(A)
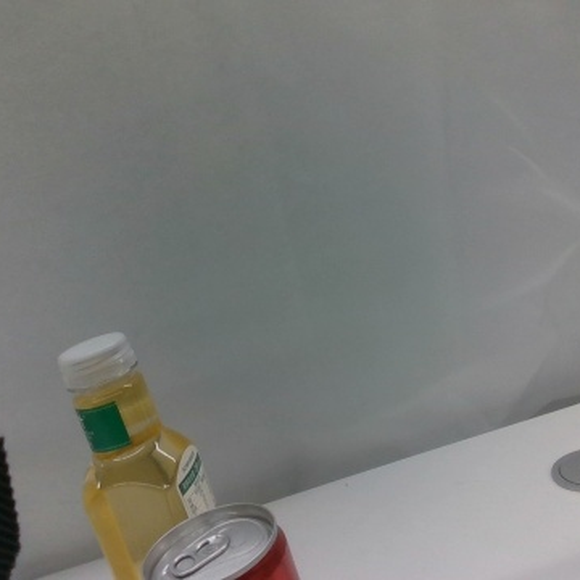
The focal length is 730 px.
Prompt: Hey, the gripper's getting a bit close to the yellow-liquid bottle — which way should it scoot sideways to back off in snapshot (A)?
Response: Right.

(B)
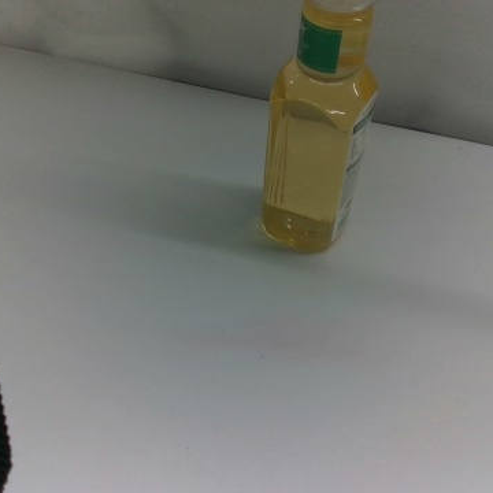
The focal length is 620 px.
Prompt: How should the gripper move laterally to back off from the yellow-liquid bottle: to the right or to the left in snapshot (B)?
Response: Left.

